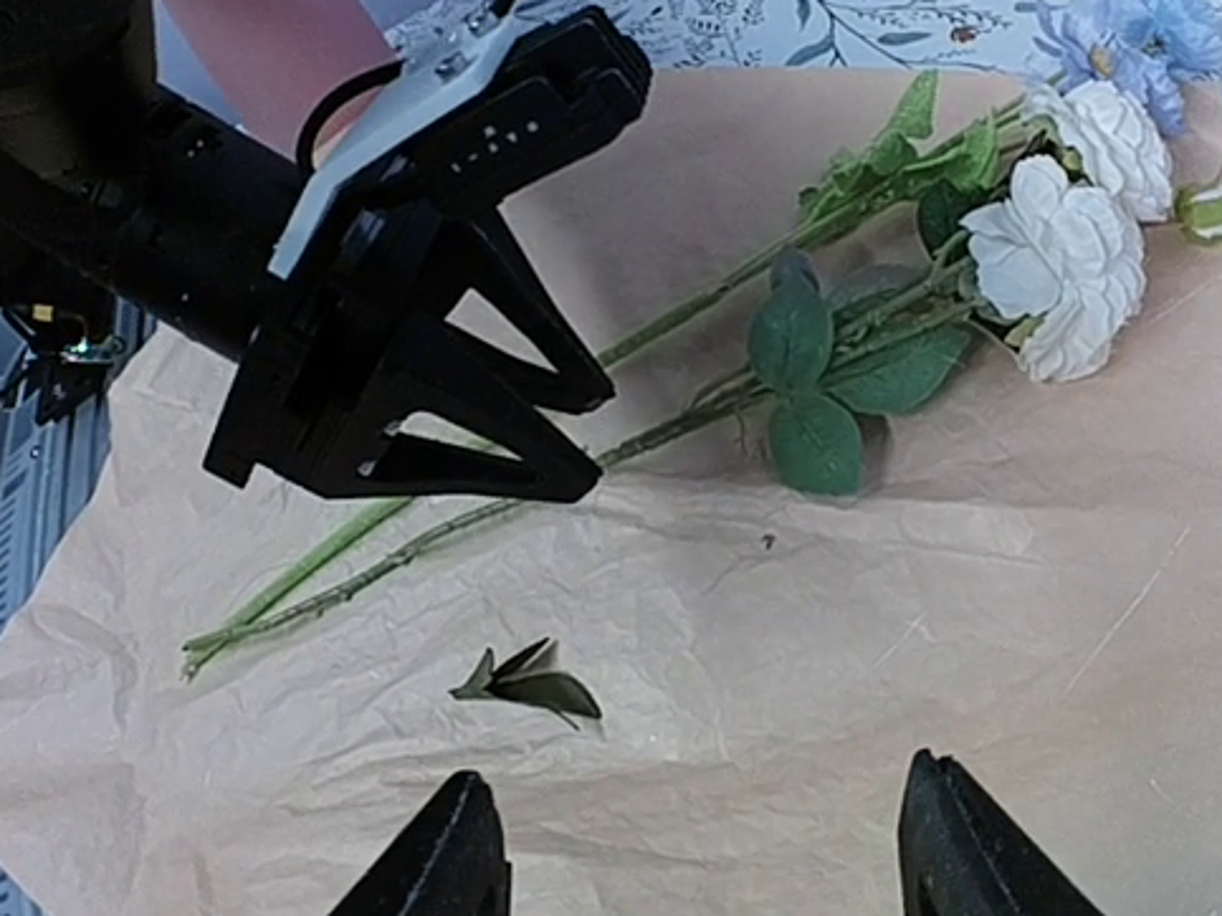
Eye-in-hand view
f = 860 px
<question>If the two objects were actually the same size, which would look bigger in the image, the green leaf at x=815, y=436 or the pink vase?</question>
<answer>the green leaf</answer>
<question>Approaching the pink vase to sweep it apart from the green leaf: come at it from the right or left, in camera terms?</question>
<answer>right</answer>
<question>Is a left pan the correct fix for the pink vase being off-centre?</question>
<answer>yes</answer>
<question>To set a cup down as far from the green leaf as possible, which side of the image should it go on, right or left?</question>
<answer>left</answer>
<question>Would the pink vase need a longer hook than the green leaf to pull it in to the camera?</question>
<answer>yes</answer>
<question>In top-left-origin pixel coordinates, would checking whether the y of the green leaf exceeds the y of the pink vase return true?</question>
<answer>yes</answer>
